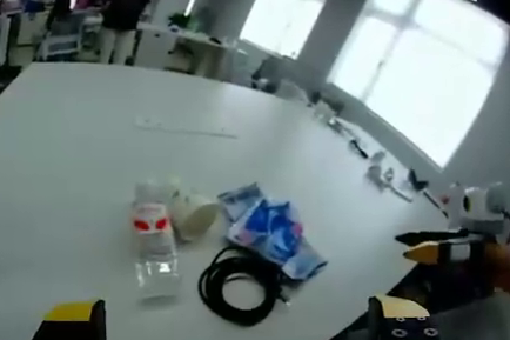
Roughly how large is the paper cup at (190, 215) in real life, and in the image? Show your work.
Physical size ≈ 7.1 cm
Endpoints: (183, 240), (198, 194)
Size in the image = √((198 − 183)² + (240 − 194)²) = 48 px
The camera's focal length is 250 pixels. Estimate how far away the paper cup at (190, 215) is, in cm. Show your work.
Depth = focal length × physical size ÷ size in the image = 250 × 7.1 ÷ 48 = 37.0 cm
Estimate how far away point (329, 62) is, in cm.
253.0
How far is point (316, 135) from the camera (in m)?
1.081
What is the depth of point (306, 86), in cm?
252.9
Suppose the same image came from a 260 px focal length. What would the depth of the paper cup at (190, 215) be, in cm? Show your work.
Depth = focal length × physical size ÷ size in the image = 260 × 7.1 ÷ 48 = 38.5 cm
